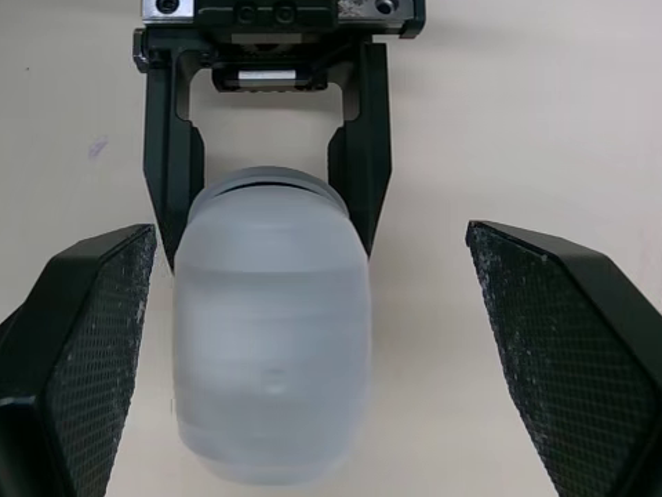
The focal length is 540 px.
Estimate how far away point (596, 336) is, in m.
0.066
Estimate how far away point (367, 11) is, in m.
0.146
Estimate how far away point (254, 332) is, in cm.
11.1
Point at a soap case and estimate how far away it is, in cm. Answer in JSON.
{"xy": [272, 352], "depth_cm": 11.0}
